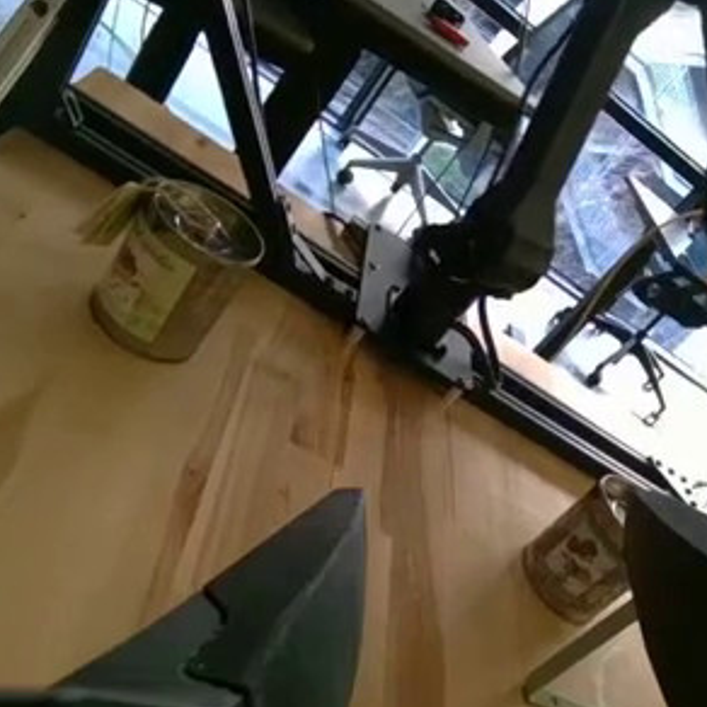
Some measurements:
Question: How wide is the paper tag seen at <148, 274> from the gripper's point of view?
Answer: Edge to edge, the paper tag seen at <148, 274> spans 4.7cm.

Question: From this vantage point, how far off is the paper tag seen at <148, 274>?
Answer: The paper tag seen at <148, 274> is at a depth of 47.3cm.

